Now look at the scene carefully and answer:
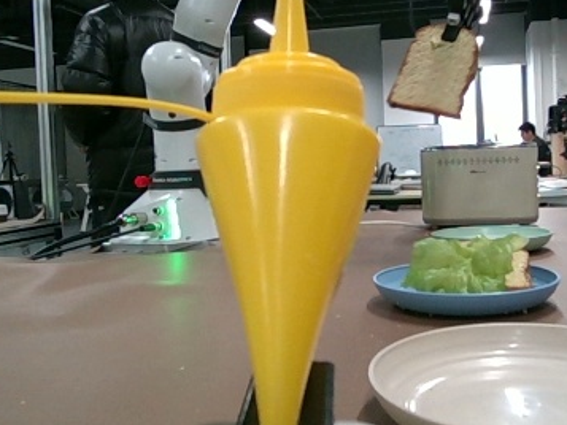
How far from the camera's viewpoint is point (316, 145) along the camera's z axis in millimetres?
130

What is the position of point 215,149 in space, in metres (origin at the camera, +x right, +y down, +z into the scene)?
(-0.015, -0.014, 0.137)

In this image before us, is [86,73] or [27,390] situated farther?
[86,73]

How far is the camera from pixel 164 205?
120.3cm

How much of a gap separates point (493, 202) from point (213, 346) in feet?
2.926

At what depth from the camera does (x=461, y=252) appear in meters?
0.675

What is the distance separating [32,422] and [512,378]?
0.304 m

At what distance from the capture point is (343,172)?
0.132 meters

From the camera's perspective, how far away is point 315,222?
12.8 centimetres

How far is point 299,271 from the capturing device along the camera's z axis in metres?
0.127

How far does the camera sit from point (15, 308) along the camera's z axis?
73.0 cm

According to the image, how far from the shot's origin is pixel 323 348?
0.518m

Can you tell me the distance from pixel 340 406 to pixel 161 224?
33.76 inches

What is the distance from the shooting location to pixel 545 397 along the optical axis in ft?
1.199

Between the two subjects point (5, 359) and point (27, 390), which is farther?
point (5, 359)

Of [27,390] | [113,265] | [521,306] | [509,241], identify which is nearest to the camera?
[27,390]

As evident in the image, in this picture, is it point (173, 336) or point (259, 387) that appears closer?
point (259, 387)

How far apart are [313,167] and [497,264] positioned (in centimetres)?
54.8

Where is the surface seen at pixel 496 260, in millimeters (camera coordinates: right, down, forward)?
(223, 51, 630)

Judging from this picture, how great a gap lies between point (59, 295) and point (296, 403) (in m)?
0.722

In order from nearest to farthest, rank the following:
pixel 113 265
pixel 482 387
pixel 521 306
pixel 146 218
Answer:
1. pixel 482 387
2. pixel 521 306
3. pixel 113 265
4. pixel 146 218

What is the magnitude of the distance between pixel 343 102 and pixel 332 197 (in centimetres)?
2.4

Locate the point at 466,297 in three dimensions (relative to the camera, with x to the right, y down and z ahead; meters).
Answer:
(0.170, 0.079, 0.562)
